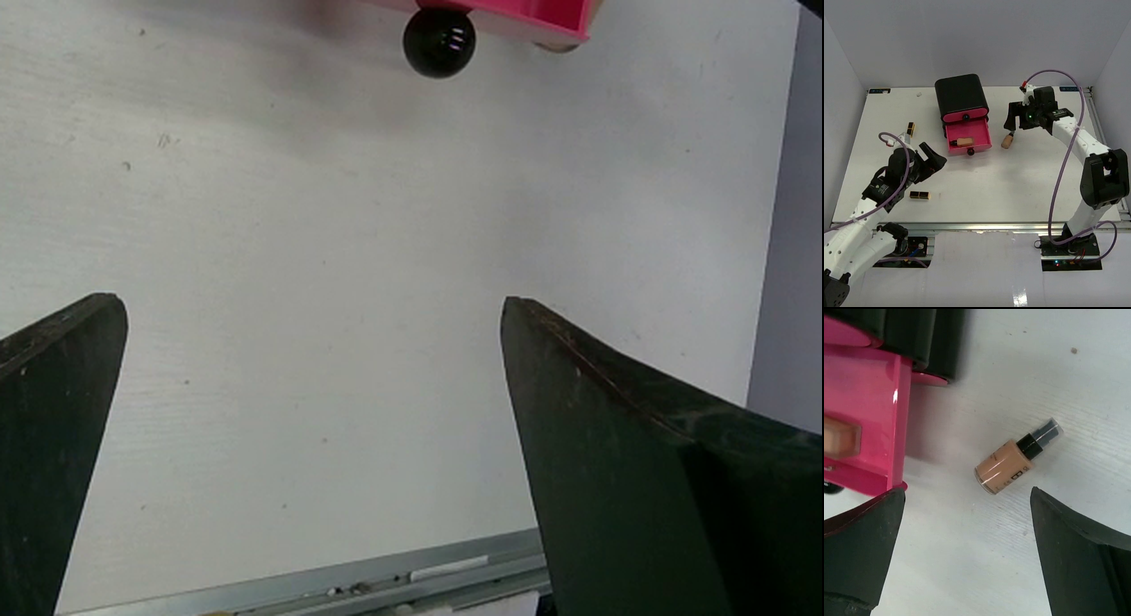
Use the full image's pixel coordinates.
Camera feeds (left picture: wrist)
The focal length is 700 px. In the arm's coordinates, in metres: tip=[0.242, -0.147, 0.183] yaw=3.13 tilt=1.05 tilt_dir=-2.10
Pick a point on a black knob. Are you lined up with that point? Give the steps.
Black knob: pixel (438, 42)
Going straight down, the gripper lands at: (51, 262)
Gap right in the image: about 0.124 m
Gap up in the image: about 0.089 m
Image right, in the arm's axes = (cos(yaw), sin(yaw)) = (cos(3.13), sin(3.13)) = (-1.000, 0.012)
Image up, in the arm's axes = (-sin(yaw), cos(yaw)) = (-0.012, -1.000)
Move = gap right * image right + gap up * image up = 0.124 * (-1.000, 0.012) + 0.089 * (-0.012, -1.000) = (-0.125, -0.088) m
New position = tip + move = (0.242, -0.147) + (-0.125, -0.088) = (0.117, -0.235) m
Length of the move = sqrt((-0.125)^2 + (-0.088)^2) = 0.153 m
Lined up (within 0.02 m)? 0.153 >= 0.02, so no
